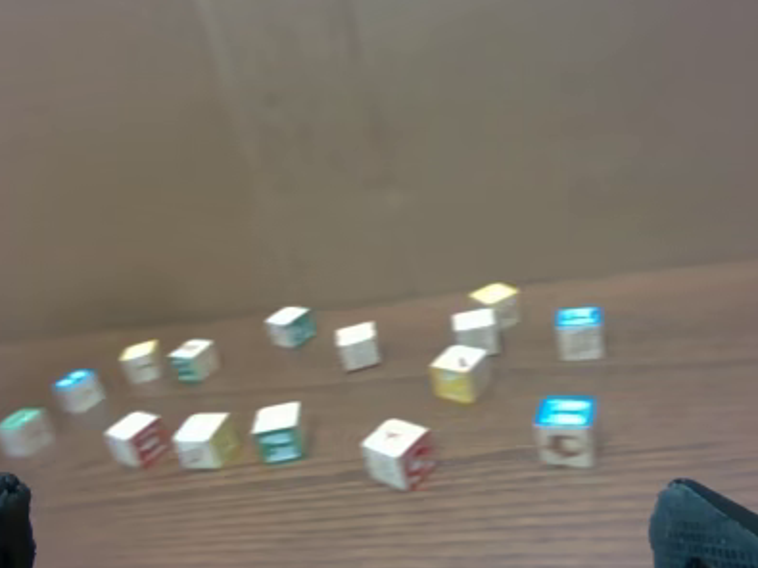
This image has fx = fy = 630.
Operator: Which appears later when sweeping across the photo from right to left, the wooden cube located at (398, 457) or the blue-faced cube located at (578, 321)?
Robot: The wooden cube
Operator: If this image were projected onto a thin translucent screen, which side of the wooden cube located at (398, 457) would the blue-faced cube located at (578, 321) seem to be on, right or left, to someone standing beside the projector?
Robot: Right
